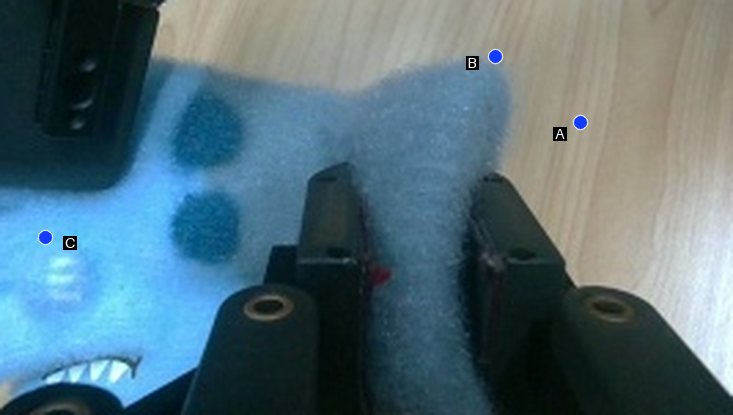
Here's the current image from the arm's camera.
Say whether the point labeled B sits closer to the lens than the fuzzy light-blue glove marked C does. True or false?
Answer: False.
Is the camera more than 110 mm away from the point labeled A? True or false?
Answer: True.
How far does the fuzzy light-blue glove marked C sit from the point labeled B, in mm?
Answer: 186 mm.
